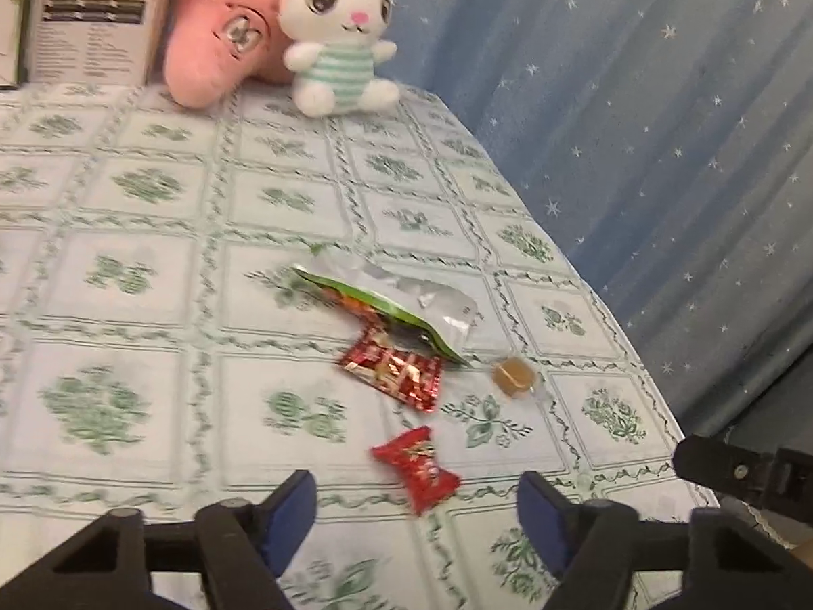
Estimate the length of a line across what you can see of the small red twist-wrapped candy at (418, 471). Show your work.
Physical size ~ 3.6 cm
Edge pixels: (397, 437), (438, 504)
Size in pixels = sqrt((438 - 397)**2 + (504 - 437)**2) = 79 px
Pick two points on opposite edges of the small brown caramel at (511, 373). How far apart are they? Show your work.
Physical size ~ 2.6 cm
Edge pixels: (499, 361), (530, 391)
Size in pixels = sqrt((530 - 499)**2 + (391 - 361)**2) = 43 px
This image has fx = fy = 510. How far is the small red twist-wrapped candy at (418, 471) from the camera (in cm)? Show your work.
Depth = focal length * physical size / size in pixels = 510 * 3.6 / 79 = 23.2 cm
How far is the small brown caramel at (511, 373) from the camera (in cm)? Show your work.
Depth = focal length * physical size / size in pixels = 510 * 2.6 / 43 = 30.8 cm
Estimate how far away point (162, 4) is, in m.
0.34
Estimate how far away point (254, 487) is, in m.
0.20
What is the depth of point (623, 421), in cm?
32.1
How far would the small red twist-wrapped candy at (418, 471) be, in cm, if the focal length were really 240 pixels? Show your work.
Depth = focal length * physical size / size in pixels = 240 * 3.6 / 79 = 10.9 cm
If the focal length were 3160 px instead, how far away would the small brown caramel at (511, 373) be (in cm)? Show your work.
Depth = focal length * physical size / size in pixels = 3160 * 2.6 / 43 = 191.1 cm
